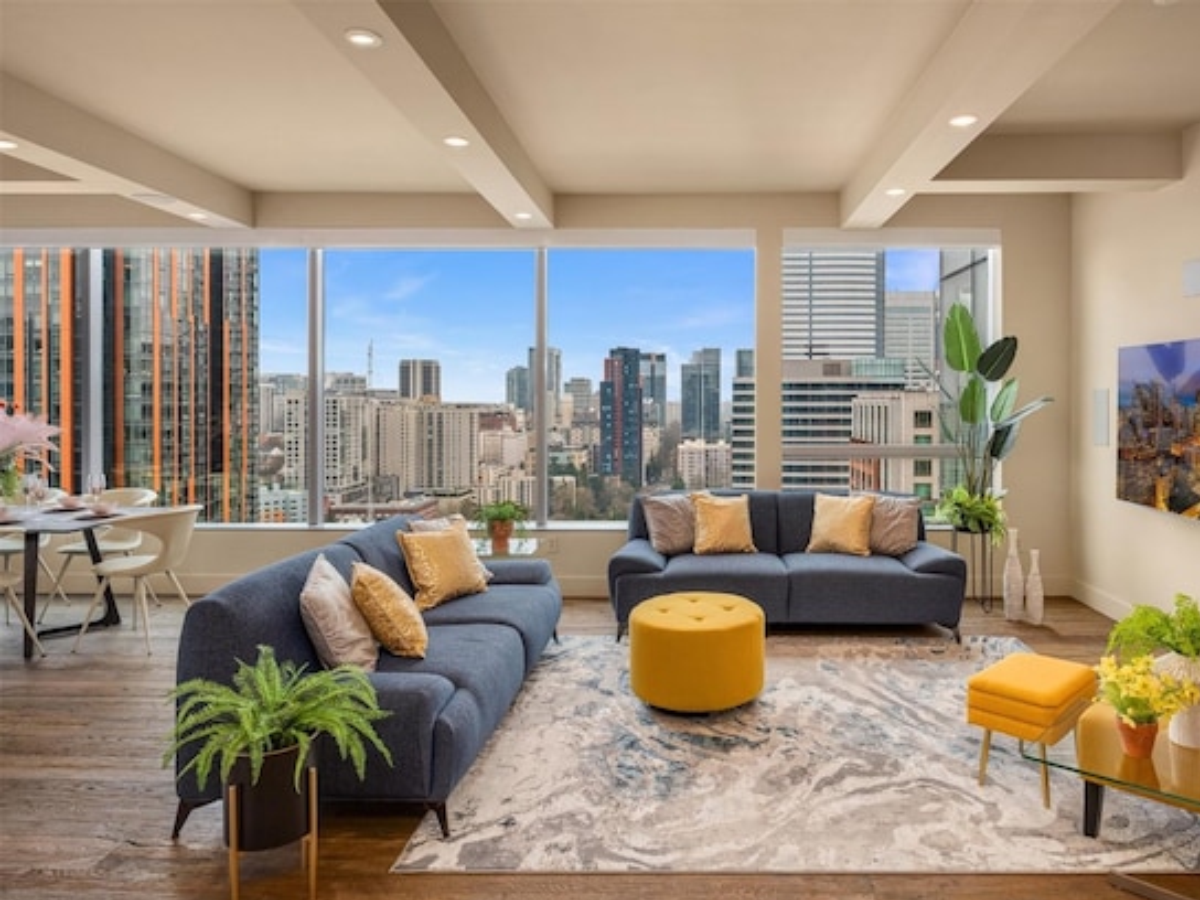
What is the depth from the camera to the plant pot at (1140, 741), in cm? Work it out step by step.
Opposite edges: (1116, 726), (1159, 726)
Real span parallel to the image plane ≈ 11.7 cm
Span in the image = 1159 - 1116 = 43 px
Focal length ≈ 760 px
Distance = focal length · real span / span in the image = 760 · 11.7 / 43 = 206.8 cm
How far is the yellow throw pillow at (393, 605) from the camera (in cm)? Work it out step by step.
Opposite edges: (360, 562), (418, 658)
Real span parallel to the image plane ≈ 43.9 cm
Span in the image = √((418 - 360)² + (658 - 562)²) = 112 px
Distance = focal length · real span / span in the image = 760 · 43.9 / 112 = 297.9 cm
